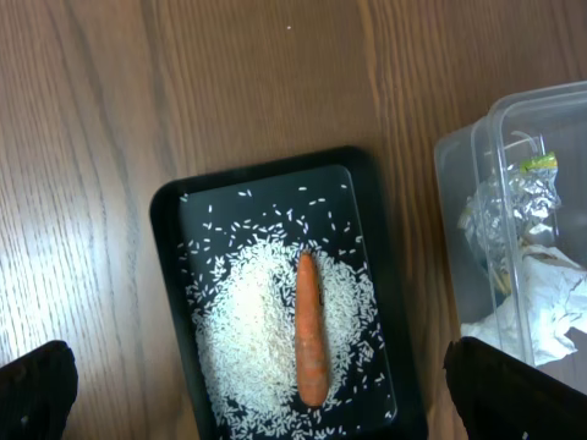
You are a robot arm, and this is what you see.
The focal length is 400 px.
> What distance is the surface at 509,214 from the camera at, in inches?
11.5 inches
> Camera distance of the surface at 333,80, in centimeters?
36.9 centimeters
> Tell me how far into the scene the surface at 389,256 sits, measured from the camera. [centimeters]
37.2 centimeters
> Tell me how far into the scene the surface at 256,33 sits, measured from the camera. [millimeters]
357 millimeters
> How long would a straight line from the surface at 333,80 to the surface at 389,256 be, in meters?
0.169 meters
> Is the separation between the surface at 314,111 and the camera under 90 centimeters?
yes
